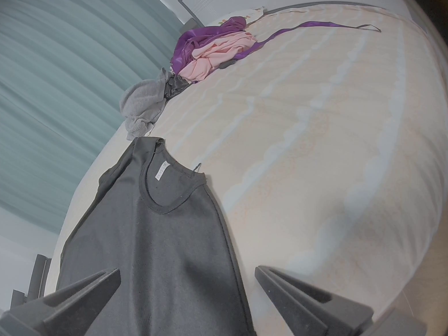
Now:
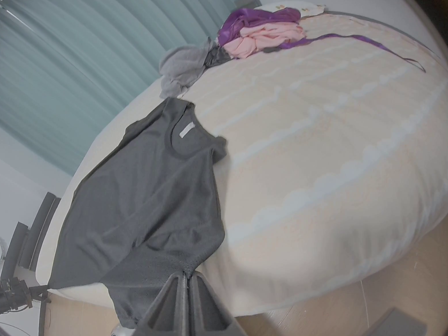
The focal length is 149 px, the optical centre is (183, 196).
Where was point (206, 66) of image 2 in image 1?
[166, 98]
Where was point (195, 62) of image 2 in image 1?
[155, 96]
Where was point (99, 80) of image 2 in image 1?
[68, 133]
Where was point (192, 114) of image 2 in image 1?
[163, 151]
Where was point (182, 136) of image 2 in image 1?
[158, 179]
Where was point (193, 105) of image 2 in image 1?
[162, 140]
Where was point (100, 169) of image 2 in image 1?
[81, 228]
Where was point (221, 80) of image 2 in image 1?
[186, 107]
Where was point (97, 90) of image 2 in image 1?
[67, 144]
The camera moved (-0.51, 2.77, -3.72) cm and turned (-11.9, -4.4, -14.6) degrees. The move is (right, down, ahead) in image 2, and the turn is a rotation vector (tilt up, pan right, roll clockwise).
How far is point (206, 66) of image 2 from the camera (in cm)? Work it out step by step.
Same point in image 1: (166, 98)
Lens distortion: too large to triangulate
Depth ≈ 39.6 cm
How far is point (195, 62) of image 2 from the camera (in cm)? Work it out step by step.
Same point in image 1: (155, 96)
Lens distortion: too large to triangulate
Depth ≈ 37.5 cm
